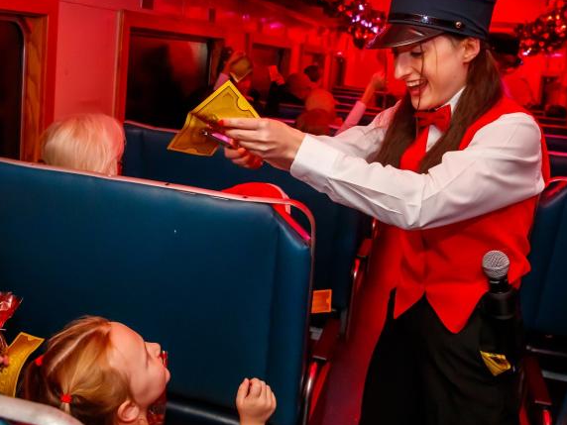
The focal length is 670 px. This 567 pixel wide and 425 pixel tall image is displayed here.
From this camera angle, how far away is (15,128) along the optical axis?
3201 mm

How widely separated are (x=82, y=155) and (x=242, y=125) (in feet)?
3.42

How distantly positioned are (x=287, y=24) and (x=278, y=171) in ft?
25.7

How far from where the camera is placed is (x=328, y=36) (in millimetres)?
15298

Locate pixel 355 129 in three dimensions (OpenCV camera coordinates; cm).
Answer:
(24, -28, 226)

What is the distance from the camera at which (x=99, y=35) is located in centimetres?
383

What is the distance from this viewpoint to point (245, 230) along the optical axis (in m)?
1.99

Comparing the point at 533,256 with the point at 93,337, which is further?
the point at 533,256

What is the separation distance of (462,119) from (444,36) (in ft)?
0.75

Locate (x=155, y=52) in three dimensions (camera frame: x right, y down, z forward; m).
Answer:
(-0.96, -1.20, 4.93)

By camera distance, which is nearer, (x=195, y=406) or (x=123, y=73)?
(x=195, y=406)

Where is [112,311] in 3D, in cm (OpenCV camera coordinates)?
(-57, 33, 220)

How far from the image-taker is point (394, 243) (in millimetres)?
2025

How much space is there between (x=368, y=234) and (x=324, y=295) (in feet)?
9.53

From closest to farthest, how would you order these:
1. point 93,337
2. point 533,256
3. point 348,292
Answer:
point 93,337 < point 533,256 < point 348,292

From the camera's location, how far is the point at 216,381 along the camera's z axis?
2.21 m

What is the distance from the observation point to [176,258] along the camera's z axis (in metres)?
2.07

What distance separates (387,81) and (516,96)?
219cm

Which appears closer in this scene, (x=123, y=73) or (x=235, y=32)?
(x=123, y=73)

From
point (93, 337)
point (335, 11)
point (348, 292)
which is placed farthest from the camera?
point (335, 11)

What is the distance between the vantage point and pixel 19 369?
152 centimetres

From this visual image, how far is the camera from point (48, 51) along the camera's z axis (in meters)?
3.22

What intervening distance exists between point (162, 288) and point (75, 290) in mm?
317
